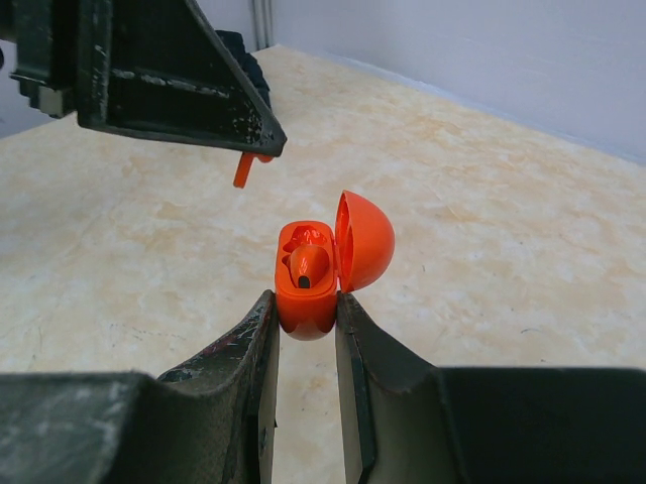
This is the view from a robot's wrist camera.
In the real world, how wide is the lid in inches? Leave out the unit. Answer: 0.8
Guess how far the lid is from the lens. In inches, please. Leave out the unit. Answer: 4.8
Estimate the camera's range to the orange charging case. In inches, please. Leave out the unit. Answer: 5.0
